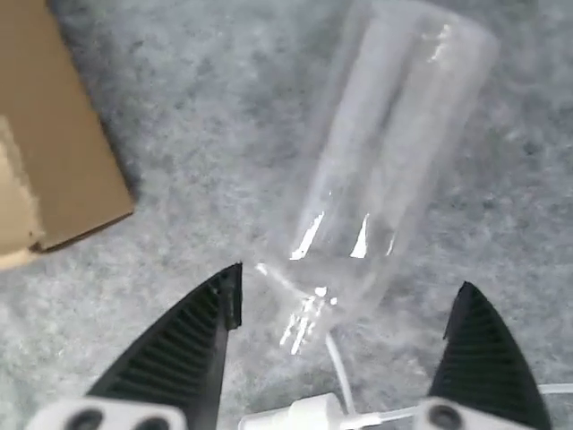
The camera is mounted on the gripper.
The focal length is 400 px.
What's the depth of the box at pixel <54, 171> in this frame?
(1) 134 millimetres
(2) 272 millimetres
1
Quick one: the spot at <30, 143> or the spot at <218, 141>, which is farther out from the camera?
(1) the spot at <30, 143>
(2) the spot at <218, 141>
2
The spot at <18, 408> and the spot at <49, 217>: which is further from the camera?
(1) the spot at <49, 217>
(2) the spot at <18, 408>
2
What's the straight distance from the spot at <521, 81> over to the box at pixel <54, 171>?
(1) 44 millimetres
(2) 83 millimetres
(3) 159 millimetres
3
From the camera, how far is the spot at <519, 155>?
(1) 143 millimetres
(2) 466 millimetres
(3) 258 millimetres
1
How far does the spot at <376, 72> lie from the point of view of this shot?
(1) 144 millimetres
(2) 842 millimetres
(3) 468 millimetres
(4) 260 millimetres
1
